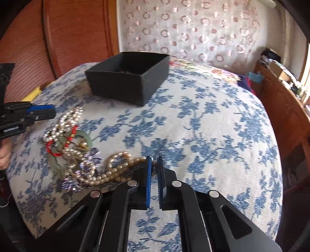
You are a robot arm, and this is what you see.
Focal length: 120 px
Operator: What's farther from the viewpoint: the spot at (185, 77) or the floral cloth at (213, 125)?
Robot: The spot at (185, 77)
Operator: Out of the spot at (174, 118) and the spot at (97, 51), which is closer in?
Robot: The spot at (174, 118)
Operator: Give an estimate of the distance between the spot at (233, 174) and the spot at (97, 51).
Robot: 138.5 centimetres
Operator: Say which is more distant from the camera: the spot at (145, 196) or the spot at (233, 174).
Robot: The spot at (233, 174)
Operator: Which is closest to the camera between the spot at (94, 154) and the spot at (165, 182)?
Robot: The spot at (165, 182)
